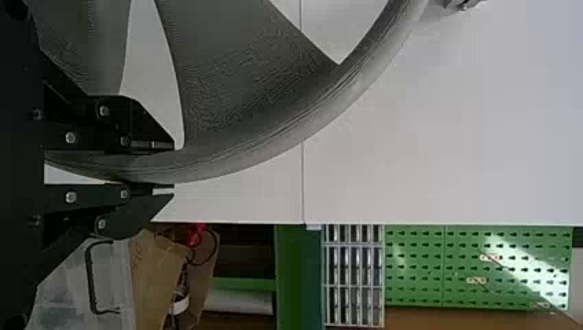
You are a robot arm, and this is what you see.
**Range to the surface at <424, 264>?
(A) 271.5cm (B) 589.3cm (C) 57.6cm (D) 125.1cm**
D

**How far from the surface at <424, 264> is the surface at <213, 250>?
(A) 41.3cm (B) 88.0cm**
B

**does the surface at <195, 289> sit further than 60cm away from the lens
(A) No (B) Yes**
B

**Is the surface at <213, 250> or is the surface at <398, 209> the farther one from the camera?
(A) the surface at <213, 250> (B) the surface at <398, 209>**
A

**The surface at <249, 220> or the surface at <256, 98>: which one is nearer the camera?
(A) the surface at <256, 98> (B) the surface at <249, 220>**
A

**Quick check: how far is the surface at <256, 98> from the surface at <195, 289>?
(A) 49.0cm (B) 184.9cm (C) 95.2cm**
C

**Could you estimate how far the surface at <557, 46> is from the camera?
(A) 36.0cm (B) 17.1cm (C) 76.2cm (D) 8.1cm**
A

